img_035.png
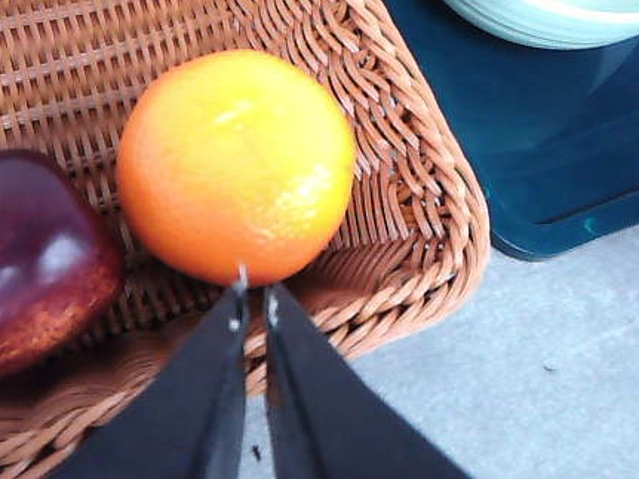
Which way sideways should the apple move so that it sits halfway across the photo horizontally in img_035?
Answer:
right
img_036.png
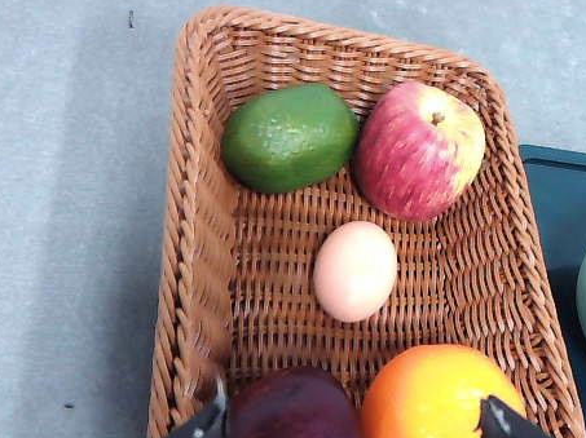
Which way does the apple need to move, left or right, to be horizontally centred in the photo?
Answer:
left
